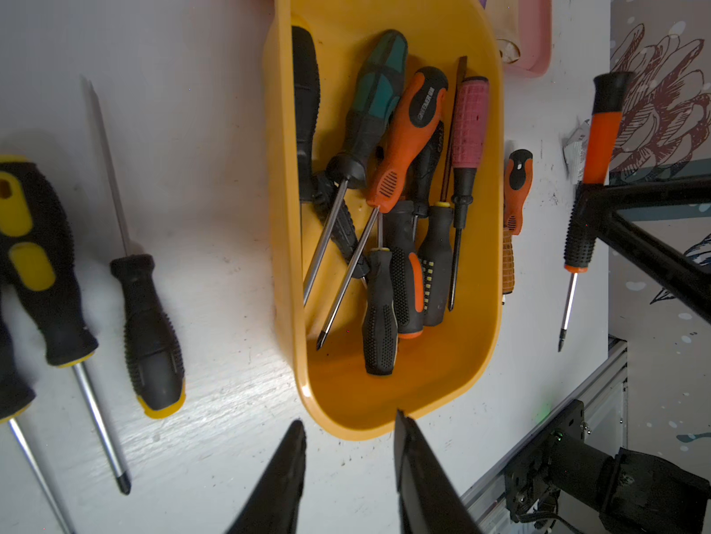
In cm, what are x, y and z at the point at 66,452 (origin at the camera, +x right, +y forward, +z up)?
(-13.9, 14.2, -8.3)

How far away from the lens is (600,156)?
0.16m

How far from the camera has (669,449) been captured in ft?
1.89

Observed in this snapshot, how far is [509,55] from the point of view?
289mm

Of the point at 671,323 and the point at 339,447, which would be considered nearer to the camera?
the point at 339,447

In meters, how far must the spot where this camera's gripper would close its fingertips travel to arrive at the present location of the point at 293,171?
0.10

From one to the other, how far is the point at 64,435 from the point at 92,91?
0.503 feet

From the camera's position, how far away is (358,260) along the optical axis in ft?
0.67

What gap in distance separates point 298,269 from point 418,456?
82mm

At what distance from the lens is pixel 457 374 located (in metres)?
0.22

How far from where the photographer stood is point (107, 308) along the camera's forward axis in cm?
14.6

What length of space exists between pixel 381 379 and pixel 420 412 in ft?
0.11

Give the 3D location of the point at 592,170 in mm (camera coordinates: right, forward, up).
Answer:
(125, 159, 48)

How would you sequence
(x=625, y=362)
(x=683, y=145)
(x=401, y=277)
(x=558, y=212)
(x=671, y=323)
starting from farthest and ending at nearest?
1. (x=625, y=362)
2. (x=671, y=323)
3. (x=683, y=145)
4. (x=558, y=212)
5. (x=401, y=277)

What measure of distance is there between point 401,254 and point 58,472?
8.48 inches

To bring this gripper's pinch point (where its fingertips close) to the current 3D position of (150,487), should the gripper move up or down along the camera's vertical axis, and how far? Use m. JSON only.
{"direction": "down", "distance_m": 0.064}

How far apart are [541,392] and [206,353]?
426 millimetres

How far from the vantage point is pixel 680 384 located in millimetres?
544

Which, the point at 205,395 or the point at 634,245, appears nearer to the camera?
the point at 634,245

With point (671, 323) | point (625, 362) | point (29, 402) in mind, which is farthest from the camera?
point (625, 362)

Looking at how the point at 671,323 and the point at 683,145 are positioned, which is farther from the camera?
the point at 671,323

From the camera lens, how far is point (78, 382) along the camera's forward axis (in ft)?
0.46

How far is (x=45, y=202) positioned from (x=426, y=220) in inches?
8.87

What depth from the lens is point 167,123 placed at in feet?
0.51

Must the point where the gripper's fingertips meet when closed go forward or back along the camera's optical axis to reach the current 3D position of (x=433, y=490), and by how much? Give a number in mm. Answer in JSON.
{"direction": "back", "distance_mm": 30}

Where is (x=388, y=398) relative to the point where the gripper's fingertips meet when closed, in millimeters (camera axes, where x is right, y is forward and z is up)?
(22, 93, -28)

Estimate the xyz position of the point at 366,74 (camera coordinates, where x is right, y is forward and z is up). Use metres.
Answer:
(0.007, 0.192, 0.117)
